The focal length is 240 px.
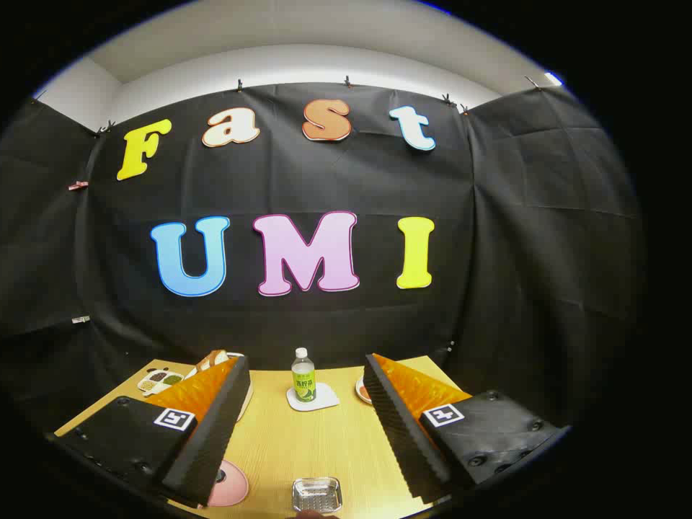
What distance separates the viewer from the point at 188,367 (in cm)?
70.9

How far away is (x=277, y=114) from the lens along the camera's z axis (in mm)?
746

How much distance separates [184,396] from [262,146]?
89.9 cm

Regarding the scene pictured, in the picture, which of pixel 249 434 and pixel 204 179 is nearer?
pixel 249 434

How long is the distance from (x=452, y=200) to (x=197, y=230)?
1.016 m

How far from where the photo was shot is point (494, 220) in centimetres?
85.3

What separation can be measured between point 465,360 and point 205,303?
3.747 ft

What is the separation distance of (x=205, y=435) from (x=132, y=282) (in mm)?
1029

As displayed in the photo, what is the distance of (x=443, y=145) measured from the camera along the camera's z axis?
0.895 metres

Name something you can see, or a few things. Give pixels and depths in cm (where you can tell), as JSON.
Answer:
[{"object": "pink plate", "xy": [232, 484]}, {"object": "small red-and-white dish", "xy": [362, 389]}, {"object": "divided snack dish", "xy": [157, 378], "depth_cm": 54.5}, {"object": "small shiny metal cutlery holder", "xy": [316, 495]}, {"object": "wooden table", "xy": [303, 447]}, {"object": "green-labelled bottle", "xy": [303, 376], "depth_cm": 52.6}]

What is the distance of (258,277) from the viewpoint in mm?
778

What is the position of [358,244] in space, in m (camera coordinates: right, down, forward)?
(0.046, -0.063, 0.839)

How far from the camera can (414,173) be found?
87.0 centimetres

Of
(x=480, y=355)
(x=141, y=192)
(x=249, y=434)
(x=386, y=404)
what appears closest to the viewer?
(x=386, y=404)

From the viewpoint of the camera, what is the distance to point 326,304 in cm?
83.4

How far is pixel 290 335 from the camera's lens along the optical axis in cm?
81.7

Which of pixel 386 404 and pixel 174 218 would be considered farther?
pixel 174 218

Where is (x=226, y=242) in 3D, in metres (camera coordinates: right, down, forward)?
(-0.411, -0.072, 0.745)
